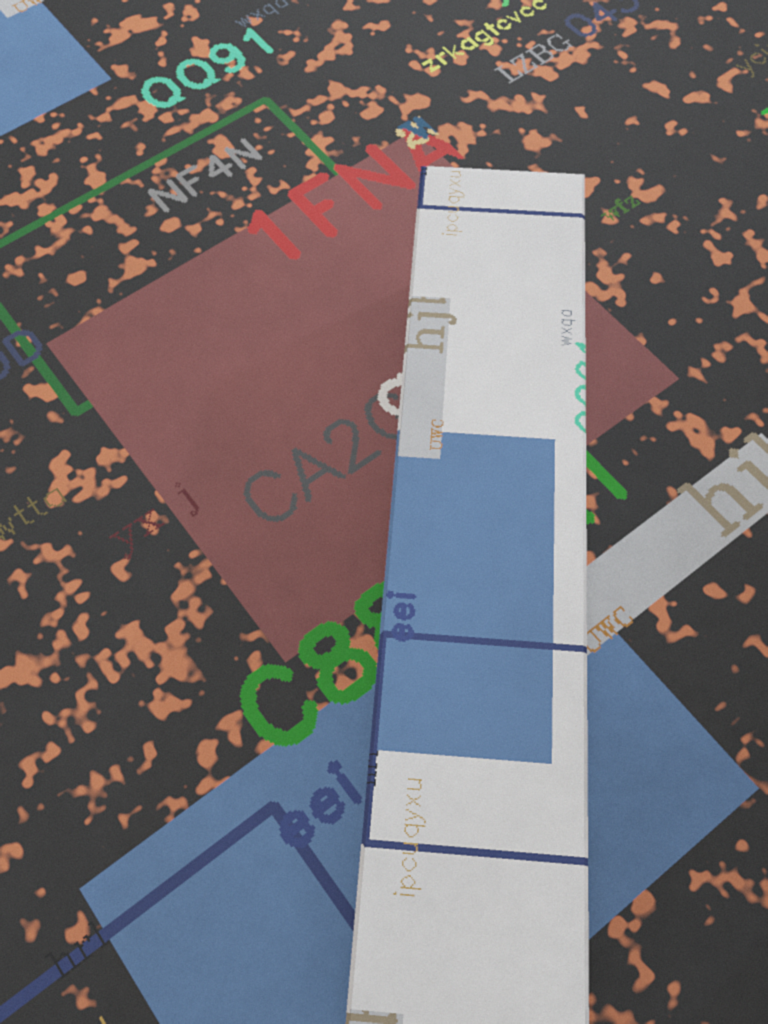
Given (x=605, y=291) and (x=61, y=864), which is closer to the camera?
(x=61, y=864)

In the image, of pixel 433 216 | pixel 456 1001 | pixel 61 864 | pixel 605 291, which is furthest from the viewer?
pixel 605 291

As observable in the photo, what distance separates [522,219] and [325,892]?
0.545 ft

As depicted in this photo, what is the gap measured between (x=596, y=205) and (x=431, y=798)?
201mm

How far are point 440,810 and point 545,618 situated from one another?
0.143ft

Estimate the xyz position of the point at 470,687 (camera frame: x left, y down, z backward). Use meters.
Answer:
(-0.017, 0.034, -0.198)

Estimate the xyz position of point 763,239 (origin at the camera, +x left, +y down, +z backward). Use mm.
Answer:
(-115, -82, -306)

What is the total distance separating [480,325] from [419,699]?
9.0 centimetres

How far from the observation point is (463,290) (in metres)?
0.240

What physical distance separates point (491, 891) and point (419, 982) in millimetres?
20

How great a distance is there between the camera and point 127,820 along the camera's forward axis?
0.234m

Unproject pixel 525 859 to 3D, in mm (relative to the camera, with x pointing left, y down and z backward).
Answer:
(-26, 63, -184)

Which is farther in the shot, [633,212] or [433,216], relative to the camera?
[633,212]

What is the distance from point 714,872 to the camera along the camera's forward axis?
228 millimetres

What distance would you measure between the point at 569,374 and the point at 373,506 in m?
0.066

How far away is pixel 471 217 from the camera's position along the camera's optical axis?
250 mm

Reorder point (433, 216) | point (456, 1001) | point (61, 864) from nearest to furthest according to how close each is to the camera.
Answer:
point (456, 1001) < point (61, 864) < point (433, 216)

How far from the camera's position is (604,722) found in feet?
0.796

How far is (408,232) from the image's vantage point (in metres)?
0.308

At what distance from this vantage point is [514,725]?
0.640 ft

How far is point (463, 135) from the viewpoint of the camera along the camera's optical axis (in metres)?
0.325

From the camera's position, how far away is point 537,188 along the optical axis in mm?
254

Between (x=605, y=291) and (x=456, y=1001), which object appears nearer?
(x=456, y=1001)
